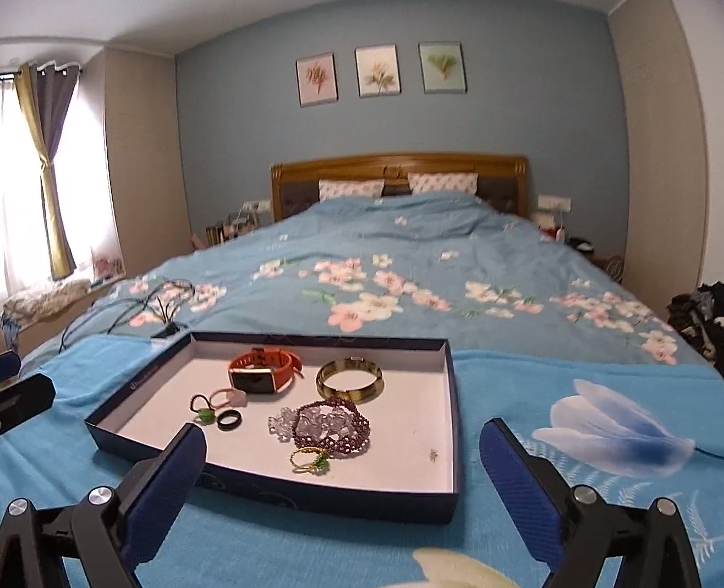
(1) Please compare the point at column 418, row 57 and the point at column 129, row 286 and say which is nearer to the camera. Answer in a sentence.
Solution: The point at column 129, row 286 is in front.
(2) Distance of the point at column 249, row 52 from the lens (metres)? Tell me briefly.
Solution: Maybe 2.11 m.
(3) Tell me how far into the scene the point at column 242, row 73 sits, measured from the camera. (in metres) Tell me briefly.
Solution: Around 2.19 m.
